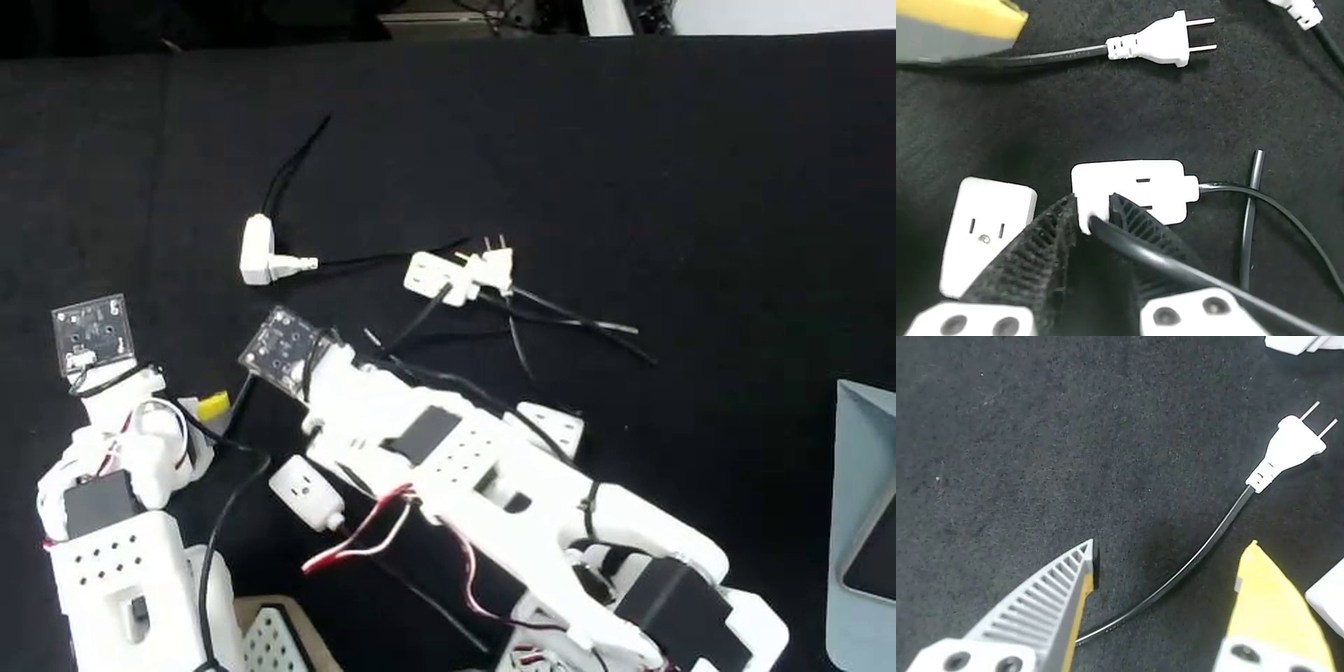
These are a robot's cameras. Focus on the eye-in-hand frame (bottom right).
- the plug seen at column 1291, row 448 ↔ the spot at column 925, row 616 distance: 21 cm
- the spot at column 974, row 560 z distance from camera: 17 cm
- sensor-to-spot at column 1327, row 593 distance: 15 cm
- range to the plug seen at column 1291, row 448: 16 cm
